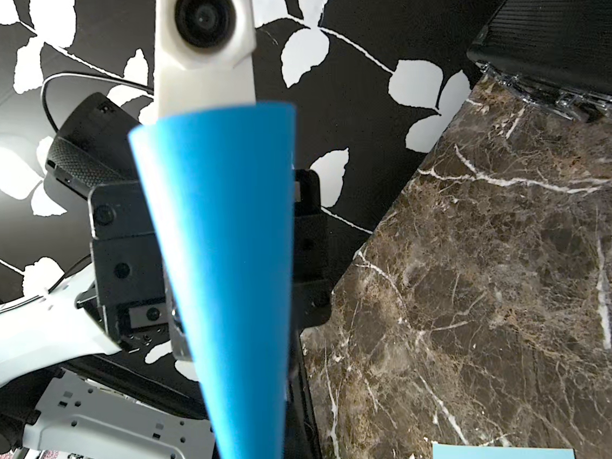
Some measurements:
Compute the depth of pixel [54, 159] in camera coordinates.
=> Roughly 18.7 cm.
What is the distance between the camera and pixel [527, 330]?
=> The camera is 34.7 cm from pixel [527, 330].
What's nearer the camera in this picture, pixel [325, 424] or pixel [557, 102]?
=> Pixel [557, 102] is closest.
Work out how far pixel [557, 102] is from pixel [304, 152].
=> Best guess: 35.6 cm.
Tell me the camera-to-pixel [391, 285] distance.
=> Pixel [391, 285] sits about 54.0 cm away.
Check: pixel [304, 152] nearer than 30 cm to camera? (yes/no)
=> No
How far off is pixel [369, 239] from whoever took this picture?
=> 64.5 cm.
